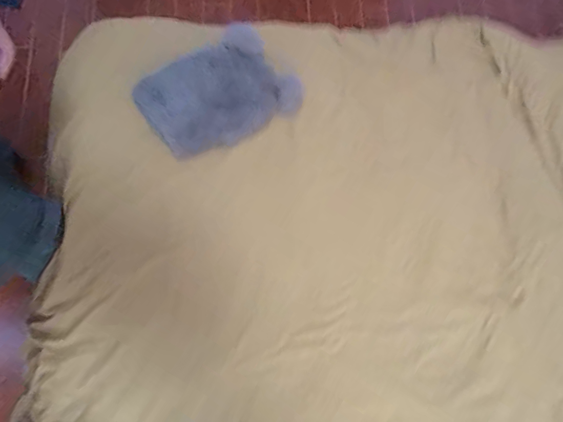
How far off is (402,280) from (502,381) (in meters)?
0.25

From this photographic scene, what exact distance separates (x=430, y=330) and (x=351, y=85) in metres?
0.55

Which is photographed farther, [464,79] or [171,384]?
[464,79]

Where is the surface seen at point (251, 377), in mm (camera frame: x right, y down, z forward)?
(-56, 310, 758)

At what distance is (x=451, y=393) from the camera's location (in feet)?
2.48

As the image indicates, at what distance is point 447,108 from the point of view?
897mm

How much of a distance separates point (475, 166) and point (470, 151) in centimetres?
3.4

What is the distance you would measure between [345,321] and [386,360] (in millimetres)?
102

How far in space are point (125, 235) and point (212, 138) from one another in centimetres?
26.2

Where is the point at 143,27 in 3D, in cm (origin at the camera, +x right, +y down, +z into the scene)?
(-30.0, -39.8, 88.3)

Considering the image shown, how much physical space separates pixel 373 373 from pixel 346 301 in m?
0.14

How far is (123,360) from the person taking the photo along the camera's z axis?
754 mm

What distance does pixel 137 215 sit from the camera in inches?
32.28

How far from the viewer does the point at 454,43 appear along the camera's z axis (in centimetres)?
88.9

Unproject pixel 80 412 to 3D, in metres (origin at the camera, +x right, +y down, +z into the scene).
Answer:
(-0.348, 0.348, 0.703)

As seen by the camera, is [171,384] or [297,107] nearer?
[171,384]

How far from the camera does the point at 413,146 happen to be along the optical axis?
0.88 m

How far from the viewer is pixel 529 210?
2.720 ft

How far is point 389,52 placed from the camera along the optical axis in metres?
0.94

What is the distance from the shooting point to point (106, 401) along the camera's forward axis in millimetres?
720

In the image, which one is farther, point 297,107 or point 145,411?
point 297,107
